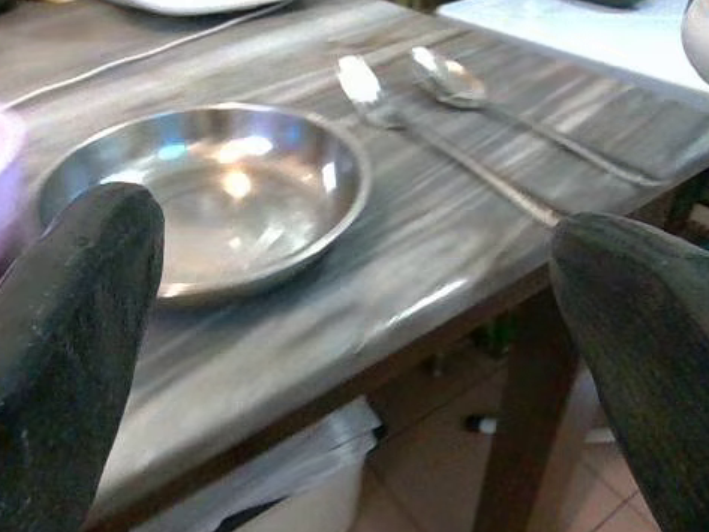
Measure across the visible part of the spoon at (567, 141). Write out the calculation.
True span ~ 17.4 cm
Endpoints: (416, 65), (657, 186)
Apparent span = sqrt((657 - 416)**2 + (186 - 65)**2) = 270 px
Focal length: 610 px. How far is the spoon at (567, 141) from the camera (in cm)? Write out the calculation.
Depth = focal length * true span / apparent span = 610 * 17.4 / 270 = 39.3 cm
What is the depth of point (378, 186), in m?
0.34
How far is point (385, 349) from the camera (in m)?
0.26
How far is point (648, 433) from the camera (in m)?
0.08
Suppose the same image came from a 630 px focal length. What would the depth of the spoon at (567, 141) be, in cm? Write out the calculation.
Depth = focal length * true span / apparent span = 630 * 17.4 / 270 = 40.6 cm
